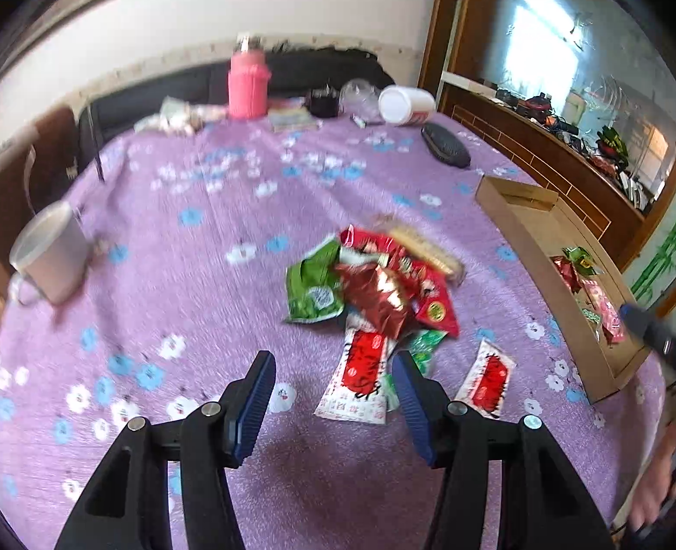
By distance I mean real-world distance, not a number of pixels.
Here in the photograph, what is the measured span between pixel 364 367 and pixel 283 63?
1.529 metres

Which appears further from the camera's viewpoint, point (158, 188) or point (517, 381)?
point (158, 188)

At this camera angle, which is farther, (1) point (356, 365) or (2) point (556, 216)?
(2) point (556, 216)

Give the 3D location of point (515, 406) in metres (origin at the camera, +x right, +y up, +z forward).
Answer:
(0.130, -0.093, 0.145)

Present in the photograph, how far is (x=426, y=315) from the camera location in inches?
6.68

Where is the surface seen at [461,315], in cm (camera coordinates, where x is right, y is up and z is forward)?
(9.8, -3.2, 19.4)

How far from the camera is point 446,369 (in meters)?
0.163

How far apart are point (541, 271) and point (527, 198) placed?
0.187 m

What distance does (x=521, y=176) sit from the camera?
1.354 feet

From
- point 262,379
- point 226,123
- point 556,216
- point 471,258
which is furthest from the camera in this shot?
point 226,123

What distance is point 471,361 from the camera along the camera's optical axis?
16.8 centimetres

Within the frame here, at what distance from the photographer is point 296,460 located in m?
0.118

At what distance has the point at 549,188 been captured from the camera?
753 mm

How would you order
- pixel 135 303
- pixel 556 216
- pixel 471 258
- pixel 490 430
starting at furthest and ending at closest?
pixel 556 216
pixel 471 258
pixel 135 303
pixel 490 430

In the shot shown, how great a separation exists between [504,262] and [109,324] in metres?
0.373

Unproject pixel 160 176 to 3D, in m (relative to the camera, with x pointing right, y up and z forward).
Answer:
(-0.245, 0.140, 0.292)

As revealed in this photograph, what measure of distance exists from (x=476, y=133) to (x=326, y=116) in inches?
38.32

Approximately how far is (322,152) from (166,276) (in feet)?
0.848

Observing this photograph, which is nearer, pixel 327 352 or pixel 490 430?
pixel 490 430

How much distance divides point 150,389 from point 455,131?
706mm

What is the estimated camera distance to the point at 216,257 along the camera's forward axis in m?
0.207

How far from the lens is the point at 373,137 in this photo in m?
0.416

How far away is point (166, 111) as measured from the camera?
40.9cm
